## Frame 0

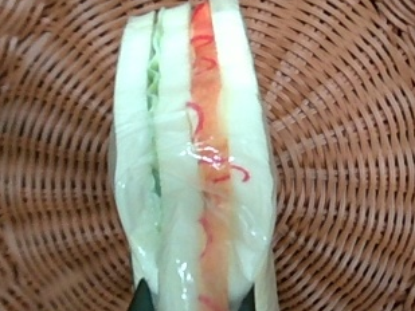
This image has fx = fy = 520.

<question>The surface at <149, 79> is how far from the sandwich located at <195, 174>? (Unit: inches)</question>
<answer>approx. 1.4in</answer>
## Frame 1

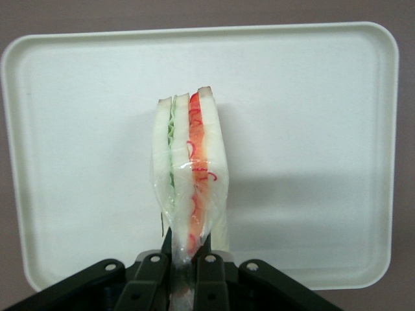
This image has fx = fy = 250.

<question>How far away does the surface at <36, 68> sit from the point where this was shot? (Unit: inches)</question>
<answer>approx. 9.7in</answer>
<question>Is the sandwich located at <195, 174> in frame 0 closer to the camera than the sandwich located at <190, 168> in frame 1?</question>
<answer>no</answer>
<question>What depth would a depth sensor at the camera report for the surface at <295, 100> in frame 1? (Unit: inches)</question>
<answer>approx. 9.7in</answer>
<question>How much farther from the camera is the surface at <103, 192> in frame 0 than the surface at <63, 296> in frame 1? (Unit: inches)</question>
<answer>6.5in</answer>
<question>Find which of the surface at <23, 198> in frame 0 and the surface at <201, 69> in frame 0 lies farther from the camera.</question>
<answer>the surface at <23, 198> in frame 0</answer>
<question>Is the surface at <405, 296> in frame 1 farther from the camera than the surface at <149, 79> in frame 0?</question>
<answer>yes</answer>
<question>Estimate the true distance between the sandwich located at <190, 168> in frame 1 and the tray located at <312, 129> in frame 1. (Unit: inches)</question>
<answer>approx. 6.5in</answer>
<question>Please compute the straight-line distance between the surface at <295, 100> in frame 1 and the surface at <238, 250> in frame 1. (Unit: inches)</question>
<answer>approx. 6.5in</answer>
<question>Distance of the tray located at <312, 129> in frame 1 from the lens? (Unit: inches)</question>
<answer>approx. 9.8in</answer>
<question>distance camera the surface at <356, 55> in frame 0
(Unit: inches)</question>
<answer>approx. 9.3in</answer>
